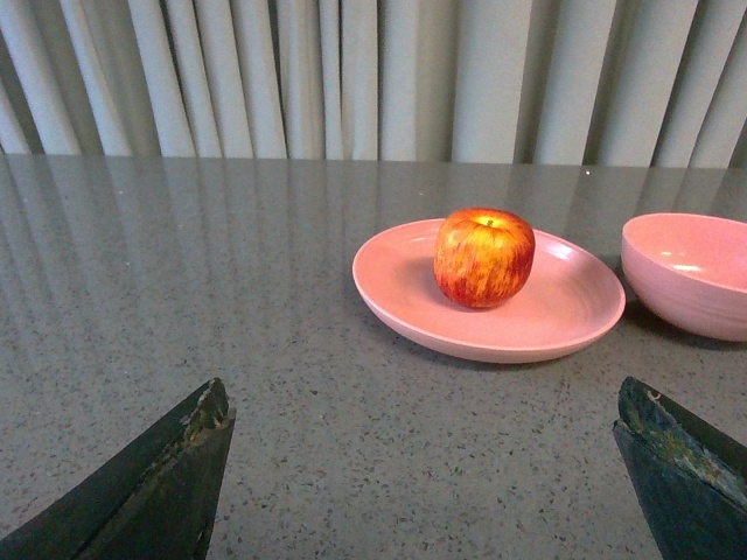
The approach depth from the fingertips to the bowl @ (683,259) is about 262 millimeters.
The distance between the lens and the apple is 305 millimeters.
Measured at the fingertips, my distance to the plate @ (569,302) is 284 millimeters.
With the gripper as reference, the bowl @ (683,259) sits to the right.
The side-to-side move that centers the gripper on the apple is 64 millimeters to the right.
